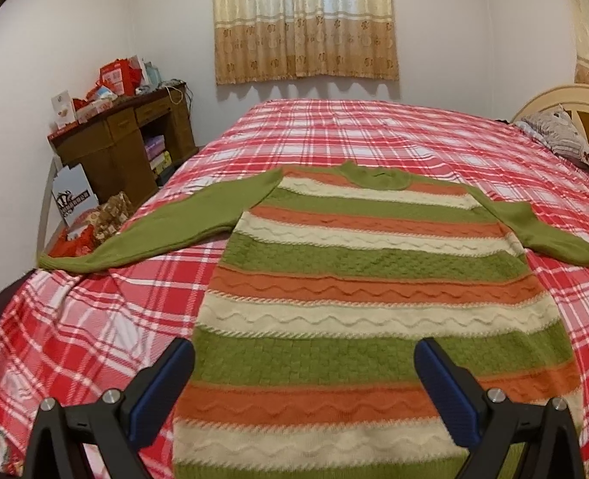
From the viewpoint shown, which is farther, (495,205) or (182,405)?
(495,205)

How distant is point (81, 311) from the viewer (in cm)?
23.9

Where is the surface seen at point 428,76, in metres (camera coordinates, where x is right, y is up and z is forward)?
(1.120, 1.435, 1.749)

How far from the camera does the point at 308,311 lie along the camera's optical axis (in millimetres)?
237

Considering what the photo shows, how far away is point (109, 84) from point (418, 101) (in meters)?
2.55

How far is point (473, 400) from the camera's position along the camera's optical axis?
5.6 cm

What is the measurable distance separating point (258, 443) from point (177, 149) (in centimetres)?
227.8

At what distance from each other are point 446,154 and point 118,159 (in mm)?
1634

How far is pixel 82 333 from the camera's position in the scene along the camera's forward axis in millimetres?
213

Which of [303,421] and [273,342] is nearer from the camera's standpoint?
[303,421]

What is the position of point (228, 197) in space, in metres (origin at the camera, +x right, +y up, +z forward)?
(-0.100, 0.064, 0.393)

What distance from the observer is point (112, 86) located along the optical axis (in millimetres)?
1447

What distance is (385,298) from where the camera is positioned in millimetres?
242

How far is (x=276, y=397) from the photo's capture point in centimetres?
18.2

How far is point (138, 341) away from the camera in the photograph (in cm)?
22.0

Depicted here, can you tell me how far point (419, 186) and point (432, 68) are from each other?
2.10m

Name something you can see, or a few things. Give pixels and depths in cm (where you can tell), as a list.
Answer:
- bed [396,133]: 71.3 cm
- cluttered brown nightstand [128,142]: 134.8 cm
- knitted sweater [353,288]: 25.3 cm
- pillow [565,135]

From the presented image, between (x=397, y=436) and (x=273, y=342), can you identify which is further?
(x=273, y=342)
